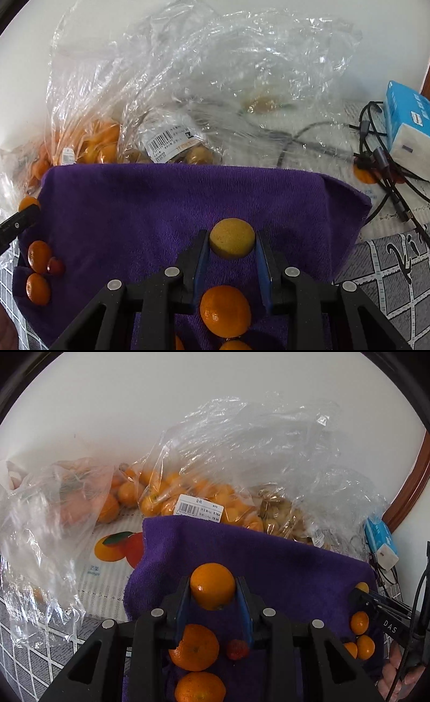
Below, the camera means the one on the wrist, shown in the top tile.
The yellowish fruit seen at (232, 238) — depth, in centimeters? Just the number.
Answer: 10.2
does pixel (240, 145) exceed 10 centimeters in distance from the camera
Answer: yep
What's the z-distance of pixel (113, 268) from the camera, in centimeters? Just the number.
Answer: 14.0
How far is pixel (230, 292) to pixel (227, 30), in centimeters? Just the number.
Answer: 20.0
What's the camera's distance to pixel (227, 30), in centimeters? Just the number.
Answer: 13.4
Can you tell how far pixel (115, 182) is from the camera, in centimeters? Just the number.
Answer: 17.3
